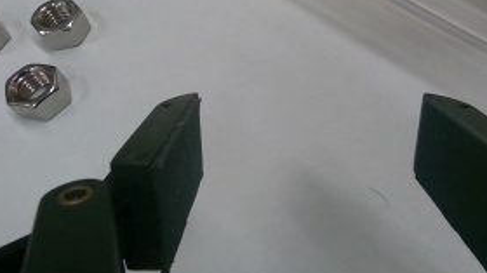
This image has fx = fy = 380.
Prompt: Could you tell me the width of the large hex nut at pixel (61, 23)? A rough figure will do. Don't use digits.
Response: Twenty millimetres

